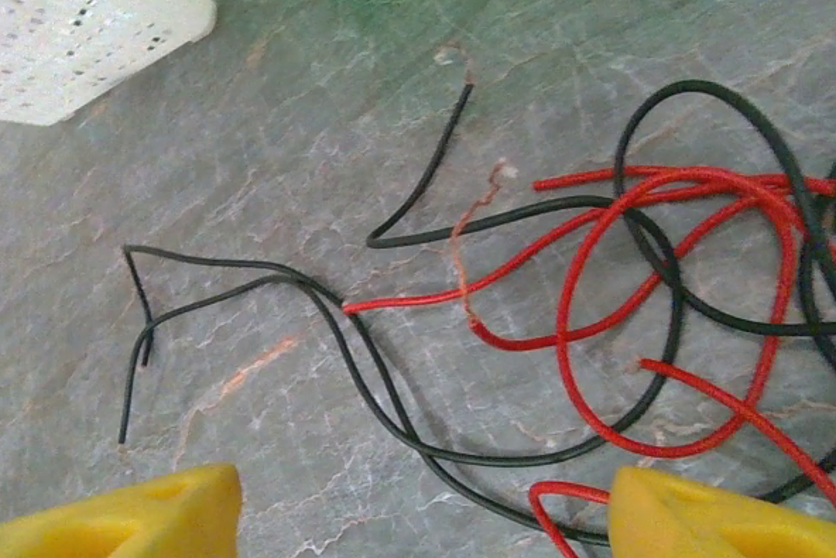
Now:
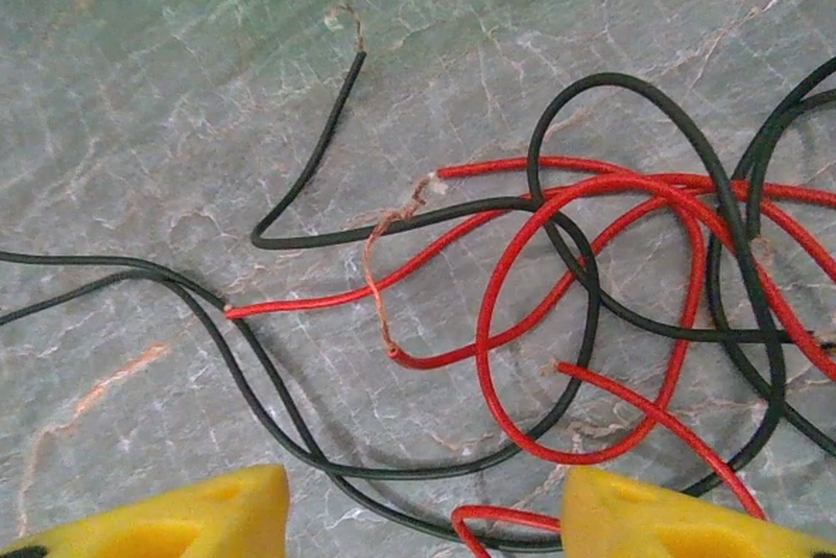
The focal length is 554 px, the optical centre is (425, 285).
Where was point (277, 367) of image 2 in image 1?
[384, 360]
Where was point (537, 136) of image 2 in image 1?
[622, 142]
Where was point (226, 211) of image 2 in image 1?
[350, 224]
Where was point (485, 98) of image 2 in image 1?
[579, 117]
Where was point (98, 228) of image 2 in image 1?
[249, 241]
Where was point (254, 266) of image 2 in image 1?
[371, 271]
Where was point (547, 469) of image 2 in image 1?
[629, 465]
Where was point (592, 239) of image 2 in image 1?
[677, 241]
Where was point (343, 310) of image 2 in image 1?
[444, 309]
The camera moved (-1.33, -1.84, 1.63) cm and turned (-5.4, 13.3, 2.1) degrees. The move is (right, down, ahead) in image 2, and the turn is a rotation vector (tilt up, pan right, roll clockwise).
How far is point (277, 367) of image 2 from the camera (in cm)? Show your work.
Match in image 1: (384, 360)
Lens distortion: small
Corrected for the turn = (384, 360) rotated by (5.4, -13.3, -2.1) degrees = (253, 313)
Parallax in y = 313 − 367 = -54 px
Pixels from centre = 313 − 285 = 28 px
Depth = (focal length × move down − pixels from centre × move ahead) ÷ parallax = (554 × (-1.84) − 28 × 1.63) ÷ (-54) = (-1019.36 − 45.64) ÷ (-54) = -1065 ÷ (-54) = 19.7 cm
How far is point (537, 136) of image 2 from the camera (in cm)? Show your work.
Match in image 1: (622, 142)
Lens distortion: small
Corrected for the turn = (622, 142) rotated by (5.4, -13.3, -2.1) degrees = (483, 89)
Parallax in x = 483 − 537 = -54 px
Pixels from centre = 483 − 425 = 58 px
Depth = (focal length × move right − pixels from centre × move ahead) ÷ parallax = (554 × (-1.33) − 58 × 1.63) ÷ (-54) = (-736.82 − 94.54) ÷ (-54) = -831.36 ÷ (-54) = 15.4 cm
